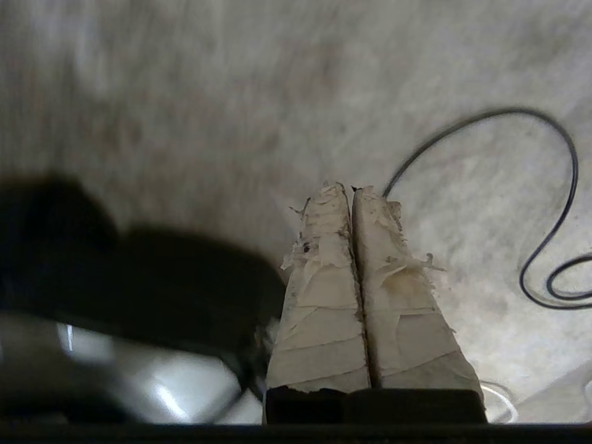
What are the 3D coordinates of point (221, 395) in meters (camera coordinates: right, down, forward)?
(-0.061, 0.144, 0.330)

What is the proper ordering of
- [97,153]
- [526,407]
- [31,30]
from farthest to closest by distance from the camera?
1. [526,407]
2. [97,153]
3. [31,30]

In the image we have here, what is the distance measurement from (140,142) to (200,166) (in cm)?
7.0

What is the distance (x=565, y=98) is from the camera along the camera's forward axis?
0.415 meters

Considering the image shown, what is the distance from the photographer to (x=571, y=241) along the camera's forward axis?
0.537 m

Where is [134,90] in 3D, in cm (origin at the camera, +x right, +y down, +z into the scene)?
(-17.0, -13.8, 42.4)

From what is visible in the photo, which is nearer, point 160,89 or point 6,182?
point 160,89

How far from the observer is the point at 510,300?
62.1cm

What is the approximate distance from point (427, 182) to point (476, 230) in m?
0.111

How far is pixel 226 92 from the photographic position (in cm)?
42.2

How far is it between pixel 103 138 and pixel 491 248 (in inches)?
20.39

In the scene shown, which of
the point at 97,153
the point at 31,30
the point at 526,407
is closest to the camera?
the point at 31,30

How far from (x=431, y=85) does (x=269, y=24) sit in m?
0.177

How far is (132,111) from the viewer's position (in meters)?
0.437

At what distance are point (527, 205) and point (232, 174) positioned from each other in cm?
38.0

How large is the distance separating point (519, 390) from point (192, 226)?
751 mm

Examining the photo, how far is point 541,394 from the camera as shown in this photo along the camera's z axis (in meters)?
0.814

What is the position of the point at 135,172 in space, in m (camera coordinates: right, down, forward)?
(-0.191, -0.059, 0.481)

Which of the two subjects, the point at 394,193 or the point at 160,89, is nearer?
the point at 160,89

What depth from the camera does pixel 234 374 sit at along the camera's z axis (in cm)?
33.2

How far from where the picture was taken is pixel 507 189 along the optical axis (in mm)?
484

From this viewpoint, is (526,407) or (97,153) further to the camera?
(526,407)

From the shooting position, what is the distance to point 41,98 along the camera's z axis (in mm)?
431
